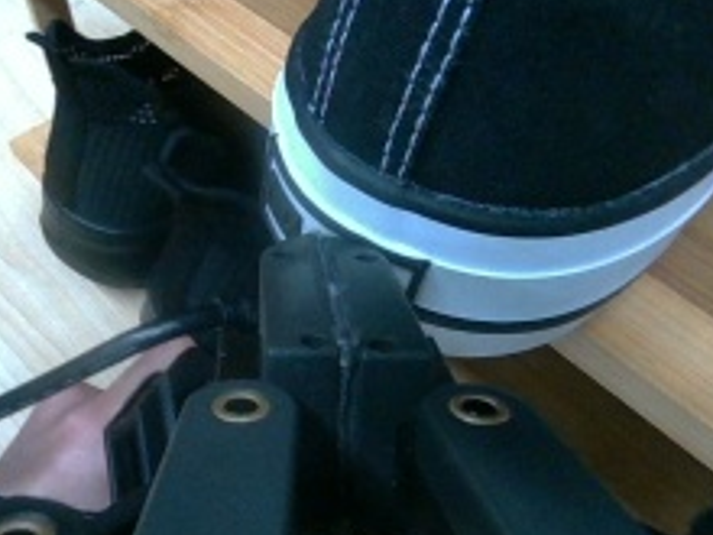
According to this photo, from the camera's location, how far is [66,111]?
275 mm

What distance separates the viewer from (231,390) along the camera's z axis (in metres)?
0.076

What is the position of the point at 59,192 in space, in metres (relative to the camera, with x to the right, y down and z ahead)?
(-0.133, -0.034, 0.300)

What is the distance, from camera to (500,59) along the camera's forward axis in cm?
10.6

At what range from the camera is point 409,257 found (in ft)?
0.375

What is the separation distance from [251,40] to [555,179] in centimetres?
8.9

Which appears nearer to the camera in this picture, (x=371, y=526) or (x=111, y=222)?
(x=371, y=526)

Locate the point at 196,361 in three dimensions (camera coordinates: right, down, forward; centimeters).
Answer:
(-4.9, 2.9, 20.9)

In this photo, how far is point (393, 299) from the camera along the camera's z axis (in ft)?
0.301

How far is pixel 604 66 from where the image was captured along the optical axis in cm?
10.4

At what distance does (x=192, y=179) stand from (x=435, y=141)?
0.418 ft

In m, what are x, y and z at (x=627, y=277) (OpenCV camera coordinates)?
(0.047, 0.002, 0.133)

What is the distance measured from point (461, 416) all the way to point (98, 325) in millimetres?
294

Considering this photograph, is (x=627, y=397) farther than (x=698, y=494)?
No

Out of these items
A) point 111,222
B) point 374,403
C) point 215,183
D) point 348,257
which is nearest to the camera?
point 374,403

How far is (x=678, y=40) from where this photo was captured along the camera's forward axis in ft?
0.336

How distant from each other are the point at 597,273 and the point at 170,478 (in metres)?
0.089

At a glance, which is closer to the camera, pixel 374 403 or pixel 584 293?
pixel 374 403

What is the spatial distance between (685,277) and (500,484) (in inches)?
3.82

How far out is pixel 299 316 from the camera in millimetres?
87

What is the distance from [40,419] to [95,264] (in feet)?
0.335

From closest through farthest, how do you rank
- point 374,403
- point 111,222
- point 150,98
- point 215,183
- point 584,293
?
point 374,403
point 584,293
point 215,183
point 150,98
point 111,222

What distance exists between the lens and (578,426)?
0.326 m
